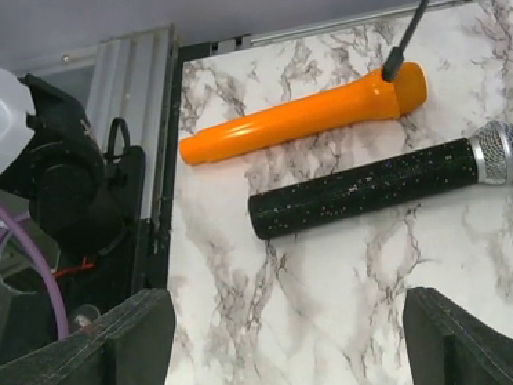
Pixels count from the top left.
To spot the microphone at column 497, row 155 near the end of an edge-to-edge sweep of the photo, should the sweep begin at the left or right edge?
left
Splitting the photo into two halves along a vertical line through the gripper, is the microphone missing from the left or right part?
left
